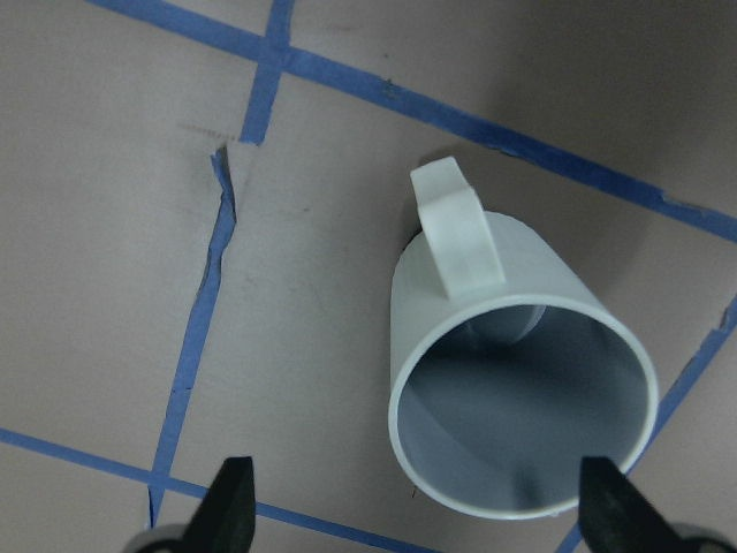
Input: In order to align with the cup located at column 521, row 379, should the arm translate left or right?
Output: right
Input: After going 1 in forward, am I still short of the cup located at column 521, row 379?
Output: yes
